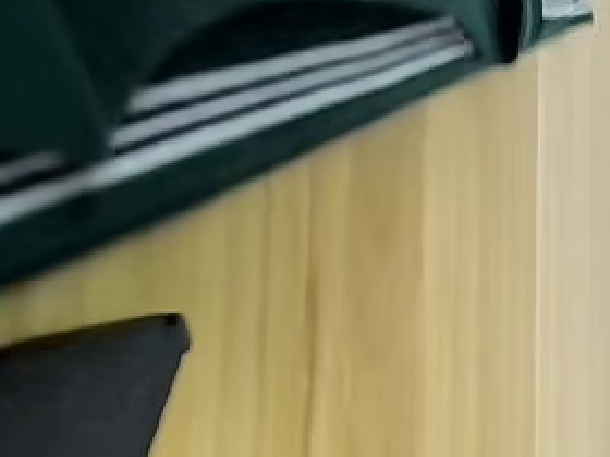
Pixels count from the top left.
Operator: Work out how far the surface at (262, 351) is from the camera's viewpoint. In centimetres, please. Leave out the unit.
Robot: 15.9
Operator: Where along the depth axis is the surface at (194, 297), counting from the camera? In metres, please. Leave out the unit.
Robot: 0.149
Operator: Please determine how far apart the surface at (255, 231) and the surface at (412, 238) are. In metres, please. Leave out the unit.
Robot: 0.063
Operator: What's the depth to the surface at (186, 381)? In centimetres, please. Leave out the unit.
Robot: 14.6
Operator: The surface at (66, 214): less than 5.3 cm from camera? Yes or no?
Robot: No.
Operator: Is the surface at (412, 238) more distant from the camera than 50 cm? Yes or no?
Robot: No.
